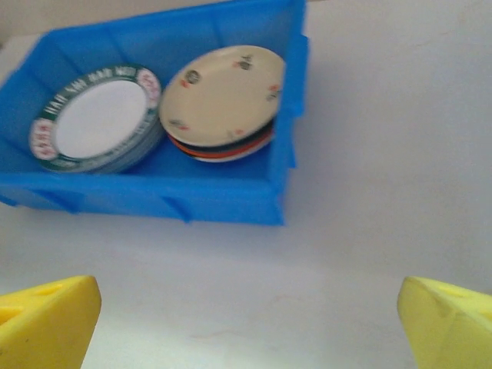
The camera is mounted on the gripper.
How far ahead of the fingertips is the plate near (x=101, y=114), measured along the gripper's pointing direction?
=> Moving straight along its axis, the tool tip reaches the level of the plate near (x=101, y=114) after 325 mm.
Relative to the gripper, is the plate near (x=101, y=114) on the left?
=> yes
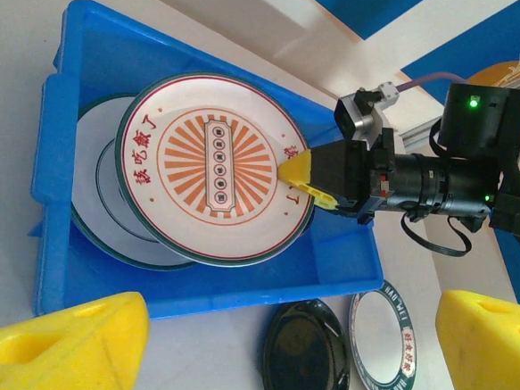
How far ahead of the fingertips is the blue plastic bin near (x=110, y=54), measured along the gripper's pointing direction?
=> Moving straight along its axis, the tool tip reaches the level of the blue plastic bin after 256 mm.
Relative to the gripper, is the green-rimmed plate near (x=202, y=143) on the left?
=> yes
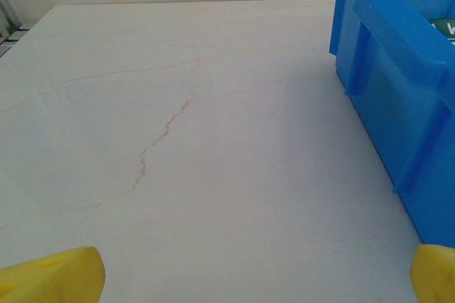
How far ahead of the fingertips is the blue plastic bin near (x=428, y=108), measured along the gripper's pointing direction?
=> Moving straight along its axis, the tool tip reaches the level of the blue plastic bin after 68 mm.
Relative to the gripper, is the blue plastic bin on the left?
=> no
